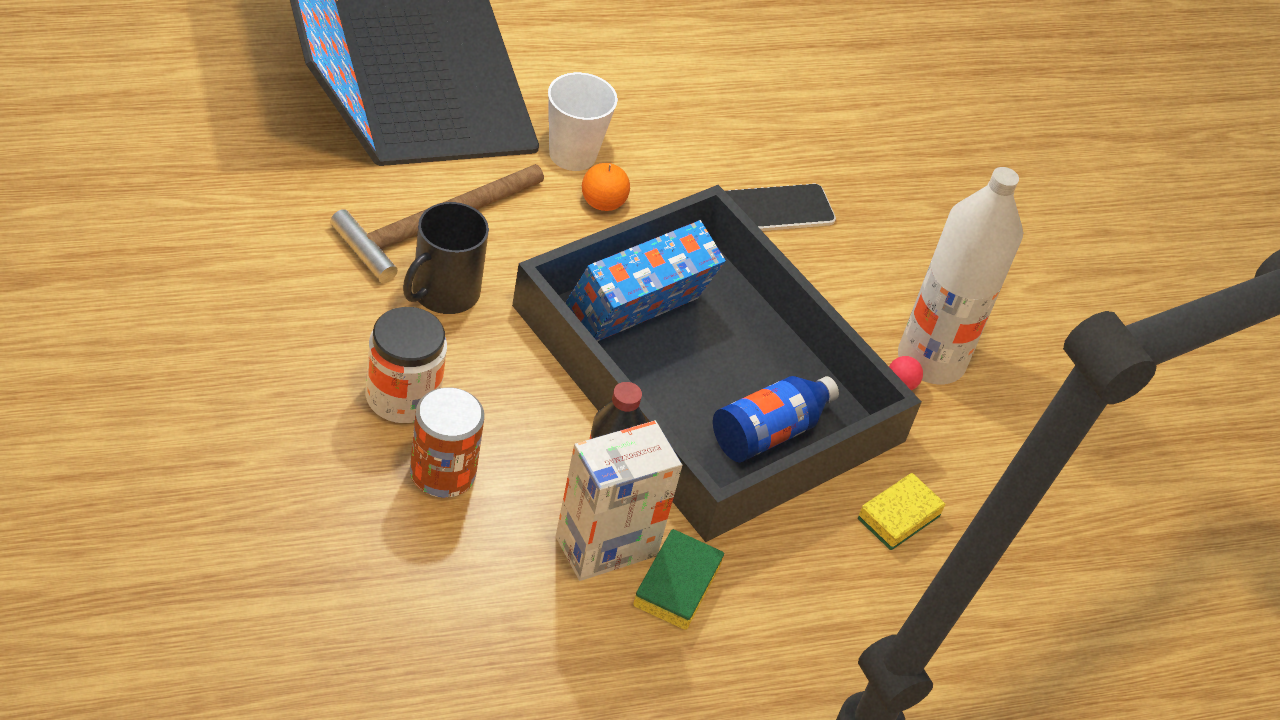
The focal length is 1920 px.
From the viewpoint of this photo, the hammer @ <408, 225> is 2.36 m away.
Measured in 3D, the distance from the sponge @ <901, 511> to the box @ <645, 280> is 0.40 m.
As the crow flies, the point at <958, 172> to the point at <883, 540> is 0.65 m.
Looking through the camera, the box @ <645, 280> is about 2.25 m away.
The camera depth at the point at <540, 326> is 2.29 m.
The distance of the hammer @ <408, 225> from the point at <465, 450> is about 0.40 m.
Seen from the camera, the point at <883, 540> lies at a depth of 2.18 m.
The sponge @ <901, 511> appears at a camera distance of 2.18 m.
